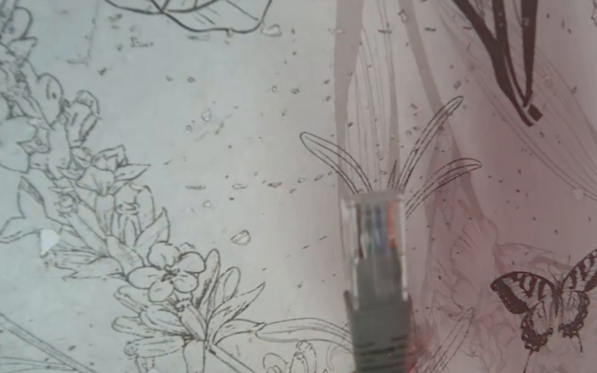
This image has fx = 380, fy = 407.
Input: How much distance separates the camera from the spot at (527, 5)?
A. 5 centimeters B. 15 centimeters C. 8 centimeters
Output: B.
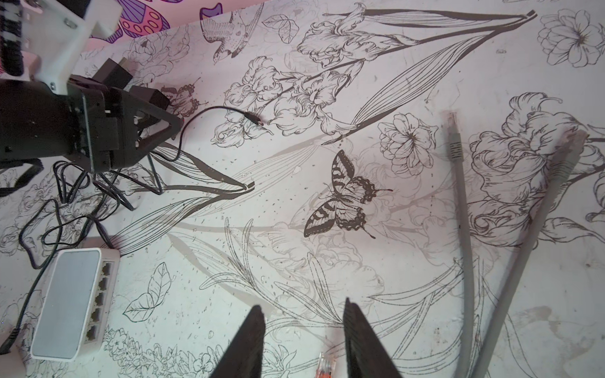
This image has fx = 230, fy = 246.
Input: How much distance separates the camera from the spot at (494, 59)?
A. 23 centimeters B. 11 centimeters C. 104 centimeters D. 49 centimeters
Output: A.
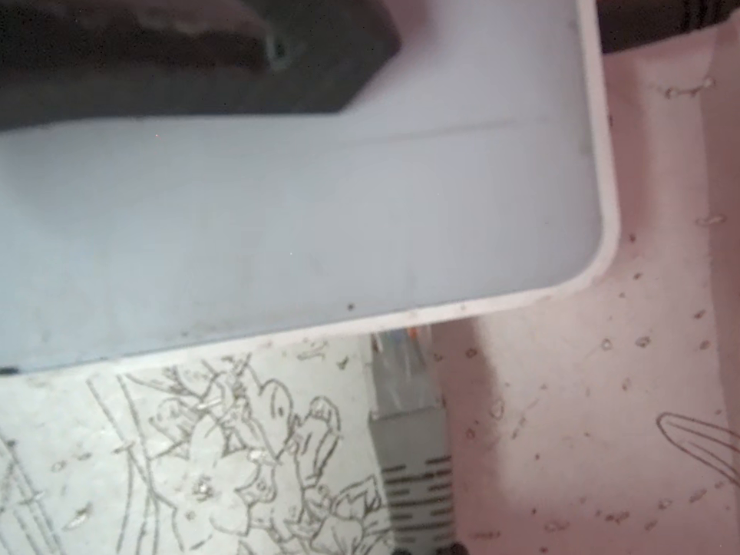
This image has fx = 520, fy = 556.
Input: How much distance separates the camera from the spot at (649, 190)?
A. 10 centimeters B. 7 centimeters C. 14 centimeters D. 21 centimeters
Output: A.
